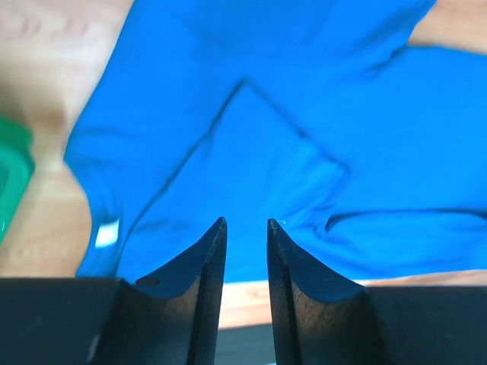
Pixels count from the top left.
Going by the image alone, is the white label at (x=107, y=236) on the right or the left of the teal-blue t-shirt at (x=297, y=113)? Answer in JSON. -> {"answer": "left"}
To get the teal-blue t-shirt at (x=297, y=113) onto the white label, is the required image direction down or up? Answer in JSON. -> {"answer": "down"}
